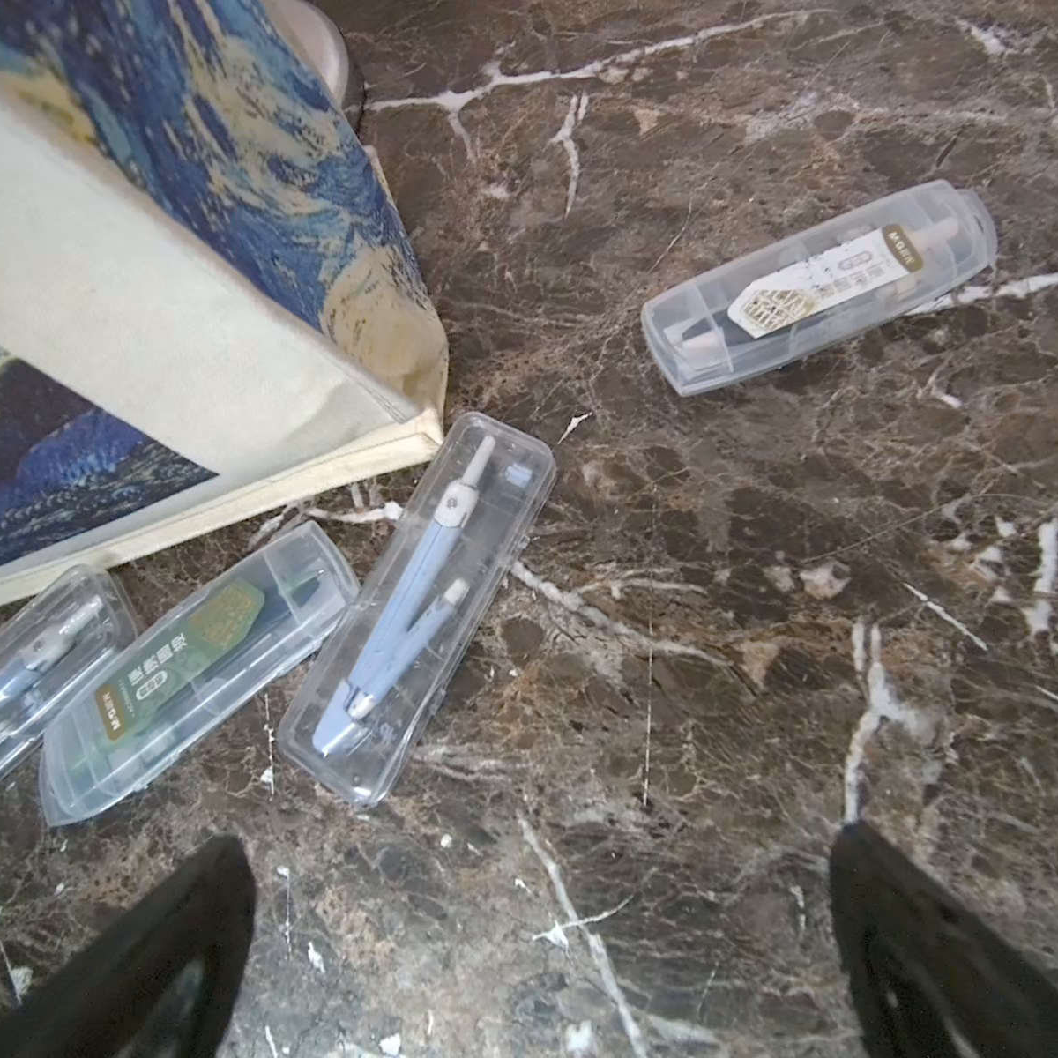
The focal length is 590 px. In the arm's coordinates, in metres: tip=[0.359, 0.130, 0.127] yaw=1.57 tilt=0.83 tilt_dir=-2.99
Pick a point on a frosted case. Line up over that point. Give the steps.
Frosted case: pixel (367, 699)
Spot straight below the gripper: (596, 811)
Offset right in the image ≈ -0.081 m
Offset up in the image ≈ 0.034 m
Image right, in the arm's axes = (cos(yaw), sin(yaw)) = (cos(1.57), sin(1.57)) = (0.001, 1.000)
Image up, in the arm's axes = (-sin(yaw), cos(yaw)) = (-1.000, 0.001)
Move = offset right × image right + offset up × image up = -0.081 × (0.001, 1.000) + 0.034 × (-1.000, 0.001) = (-0.034, -0.081) m
Target = tip + move = (0.359, 0.130) + (-0.034, -0.081) = (0.325, 0.049) m
Distance to move = √((-0.034)² + (-0.081)²) = 0.088 m
Lined up to begin with (within 0.02 m)? 0.088 ≥ 0.02, so no
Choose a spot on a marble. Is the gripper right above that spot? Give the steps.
Marble: pixel (972, 585)
Spot straight below the gripper: (596, 811)
Offset right in the image ≈ 0.131 m
Offset up in the image ≈ 0.068 m
Image right, in the arm's axes = (cos(yaw), sin(yaw)) = (cos(1.57), sin(1.57)) = (0.001, 1.000)
Image up, in the arm's axes = (-sin(yaw), cos(yaw)) = (-1.000, 0.001)
Move = offset right × image right + offset up × image up = 0.131 × (0.001, 1.000) + 0.068 × (-1.000, 0.001) = (-0.068, 0.131) m
Target = tip + move = (0.359, 0.130) + (-0.068, 0.131) = (0.291, 0.261) m
Distance to move = √((-0.068)² + 0.131²) = 0.148 m
Lined up (within 0.02 m)? 0.148 ≥ 0.02, so no
